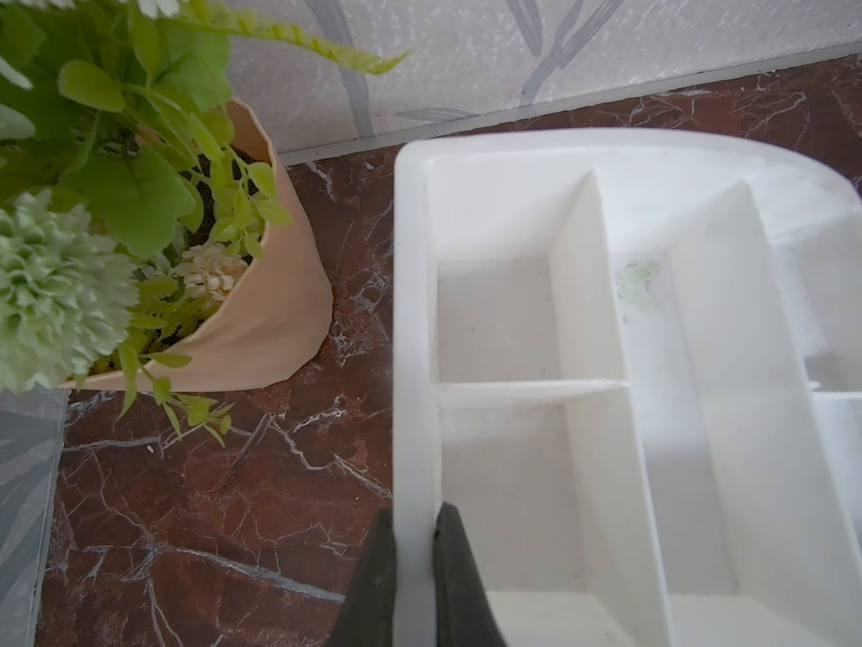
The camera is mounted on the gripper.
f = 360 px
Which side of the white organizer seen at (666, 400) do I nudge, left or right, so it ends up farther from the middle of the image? Left.
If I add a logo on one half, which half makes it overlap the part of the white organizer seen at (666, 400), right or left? Right.
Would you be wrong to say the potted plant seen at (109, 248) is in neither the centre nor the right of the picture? No.
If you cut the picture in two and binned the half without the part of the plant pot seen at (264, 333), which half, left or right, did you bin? Right.
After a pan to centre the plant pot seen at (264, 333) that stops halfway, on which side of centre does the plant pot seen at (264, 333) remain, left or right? Left.
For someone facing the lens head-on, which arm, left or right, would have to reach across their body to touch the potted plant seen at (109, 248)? Left.
